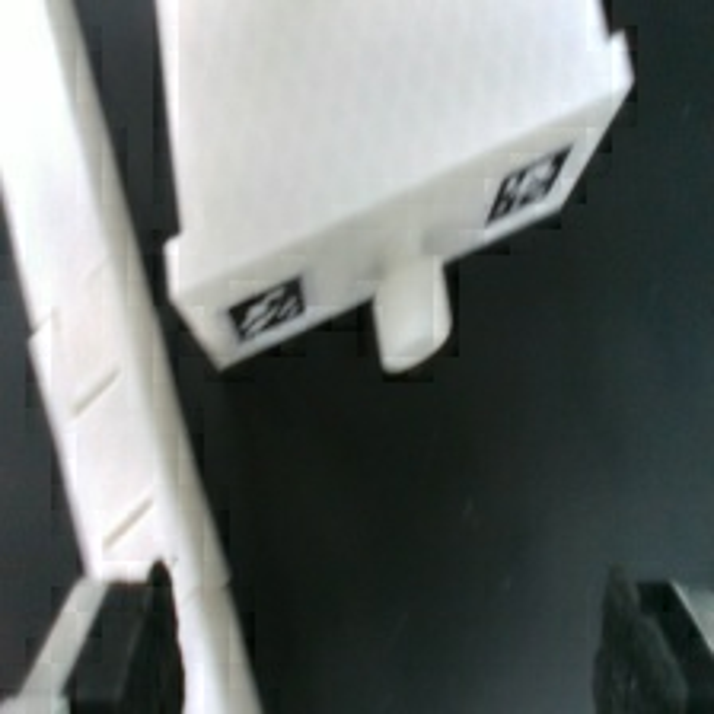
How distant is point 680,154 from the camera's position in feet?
0.535

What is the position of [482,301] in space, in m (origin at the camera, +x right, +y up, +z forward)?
(0.037, 0.009, 0.156)

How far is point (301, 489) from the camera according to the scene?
0.147m

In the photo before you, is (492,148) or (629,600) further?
(492,148)

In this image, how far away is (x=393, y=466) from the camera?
149 mm

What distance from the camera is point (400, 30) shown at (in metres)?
0.122

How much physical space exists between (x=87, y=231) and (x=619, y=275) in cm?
15.2

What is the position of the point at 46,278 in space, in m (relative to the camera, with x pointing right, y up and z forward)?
(-0.078, 0.010, 0.125)

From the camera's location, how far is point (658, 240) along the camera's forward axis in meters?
0.159

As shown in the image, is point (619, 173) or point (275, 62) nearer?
point (275, 62)

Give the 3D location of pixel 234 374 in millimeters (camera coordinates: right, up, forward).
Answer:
(-38, -4, 151)

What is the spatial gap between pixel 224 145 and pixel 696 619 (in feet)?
0.340

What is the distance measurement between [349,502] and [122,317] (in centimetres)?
6.6

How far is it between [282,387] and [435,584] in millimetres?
55

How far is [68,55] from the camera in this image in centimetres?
14.0

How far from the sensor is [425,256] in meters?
0.134

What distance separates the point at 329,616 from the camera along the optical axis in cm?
14.3

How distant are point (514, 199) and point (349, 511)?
69mm

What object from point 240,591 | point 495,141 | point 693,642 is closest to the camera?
point 693,642

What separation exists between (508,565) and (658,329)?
0.063 meters

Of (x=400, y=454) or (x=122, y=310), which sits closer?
(x=122, y=310)

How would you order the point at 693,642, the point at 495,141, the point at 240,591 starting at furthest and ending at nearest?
the point at 240,591 → the point at 495,141 → the point at 693,642

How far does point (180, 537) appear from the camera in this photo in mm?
117
